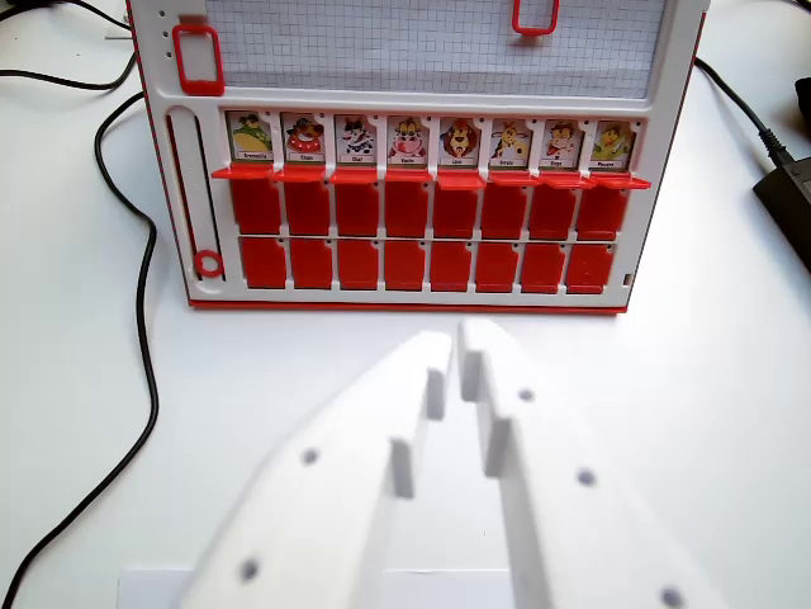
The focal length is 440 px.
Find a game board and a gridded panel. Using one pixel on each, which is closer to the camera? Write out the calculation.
Game board: pixel (418, 152), depth ≈ 27.4 cm
Gridded panel: pixel (431, 43), depth ≈ 24.5 cm
Depths: 24.5 < 27.4
Closer to the camera: gridded panel
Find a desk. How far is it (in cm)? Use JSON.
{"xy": [710, 330], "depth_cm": 32.3}
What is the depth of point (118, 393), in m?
0.29
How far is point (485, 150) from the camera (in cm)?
27.0
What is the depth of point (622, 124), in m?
0.27
